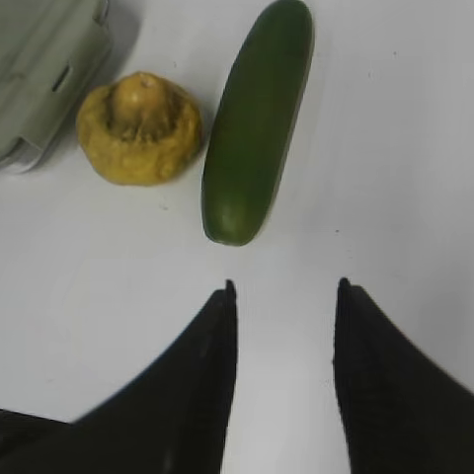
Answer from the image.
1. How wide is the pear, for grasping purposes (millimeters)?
73 mm
